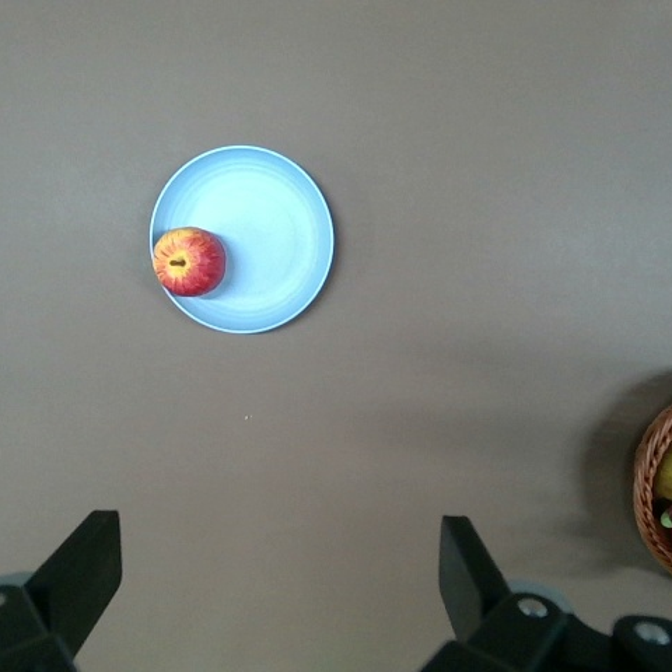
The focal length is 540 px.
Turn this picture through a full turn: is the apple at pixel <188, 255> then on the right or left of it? left
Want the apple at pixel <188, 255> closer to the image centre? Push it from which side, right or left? left
